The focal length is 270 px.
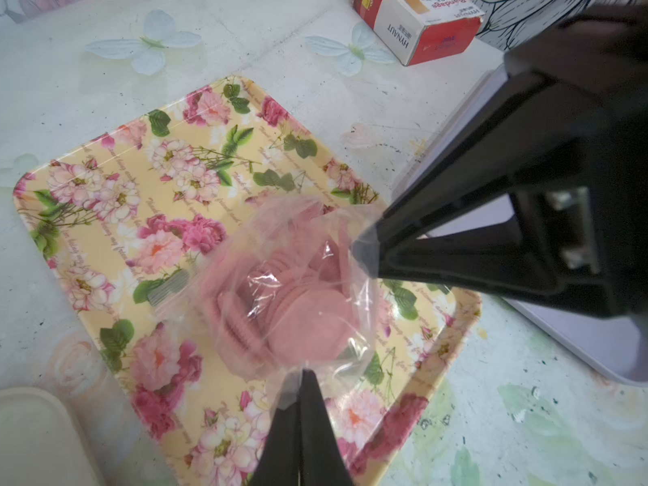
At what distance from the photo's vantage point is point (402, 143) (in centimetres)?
29.1

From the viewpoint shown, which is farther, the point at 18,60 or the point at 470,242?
the point at 18,60

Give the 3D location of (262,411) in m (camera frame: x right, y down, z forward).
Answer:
(-0.038, 0.096, 0.167)

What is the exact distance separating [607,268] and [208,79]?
33.1 centimetres

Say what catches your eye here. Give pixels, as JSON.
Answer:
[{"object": "cookies", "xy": [302, 325]}]

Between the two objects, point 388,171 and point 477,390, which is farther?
point 388,171

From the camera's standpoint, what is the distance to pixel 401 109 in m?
0.315

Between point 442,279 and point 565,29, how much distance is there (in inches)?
3.33

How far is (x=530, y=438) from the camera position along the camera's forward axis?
195 millimetres

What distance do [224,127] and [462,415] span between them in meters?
0.288

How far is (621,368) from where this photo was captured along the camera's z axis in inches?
8.91

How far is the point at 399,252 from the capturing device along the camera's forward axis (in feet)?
0.372

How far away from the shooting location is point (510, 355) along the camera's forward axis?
0.216 metres

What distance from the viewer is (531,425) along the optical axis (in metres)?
0.199

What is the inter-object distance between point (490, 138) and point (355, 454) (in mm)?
173

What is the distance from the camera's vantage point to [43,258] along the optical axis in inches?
7.00

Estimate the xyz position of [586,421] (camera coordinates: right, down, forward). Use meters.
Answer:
(0.180, 0.115, 0.207)

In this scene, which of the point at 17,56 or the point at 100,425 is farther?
the point at 17,56
